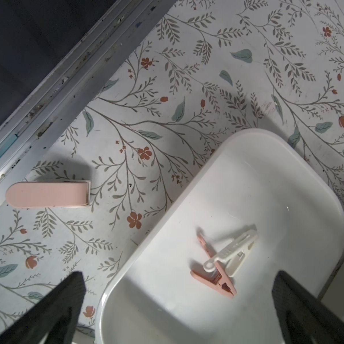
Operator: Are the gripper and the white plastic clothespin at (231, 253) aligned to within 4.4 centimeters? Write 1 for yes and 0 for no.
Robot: 0
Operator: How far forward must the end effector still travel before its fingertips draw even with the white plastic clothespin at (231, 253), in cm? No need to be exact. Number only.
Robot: 9
